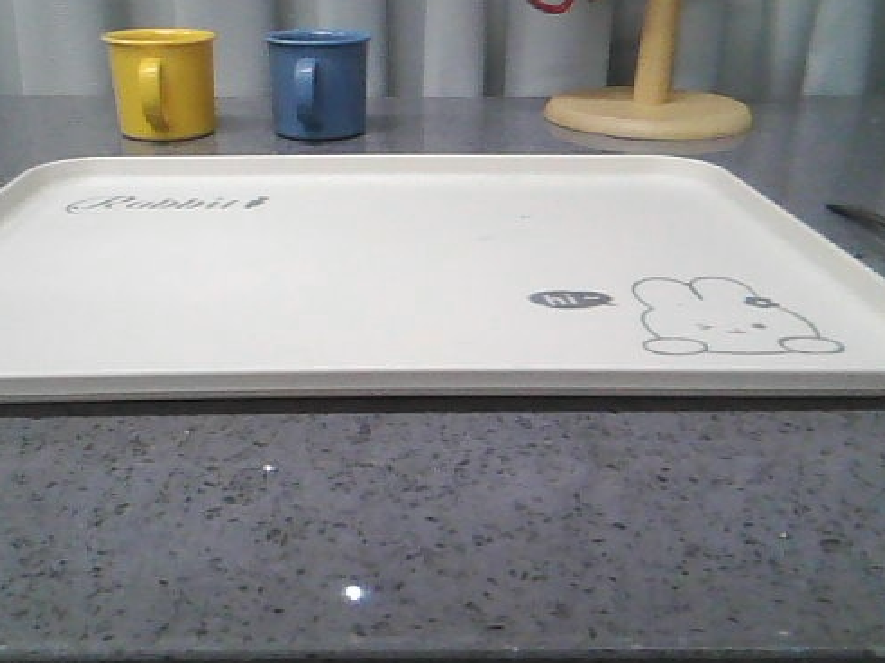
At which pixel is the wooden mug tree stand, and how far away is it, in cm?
(653, 108), 66.7 cm
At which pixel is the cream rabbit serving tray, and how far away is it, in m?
(788, 301), 0.346 m
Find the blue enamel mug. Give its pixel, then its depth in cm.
(319, 76), 59.1 cm
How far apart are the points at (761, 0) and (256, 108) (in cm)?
46.7
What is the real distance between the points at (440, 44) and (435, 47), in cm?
0.6
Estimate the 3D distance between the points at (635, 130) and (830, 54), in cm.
26.9
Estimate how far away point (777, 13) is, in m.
0.817
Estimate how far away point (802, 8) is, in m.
0.806
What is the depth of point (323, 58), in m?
0.592
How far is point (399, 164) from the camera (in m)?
0.508
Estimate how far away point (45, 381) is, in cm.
26.4
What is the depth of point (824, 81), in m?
0.770
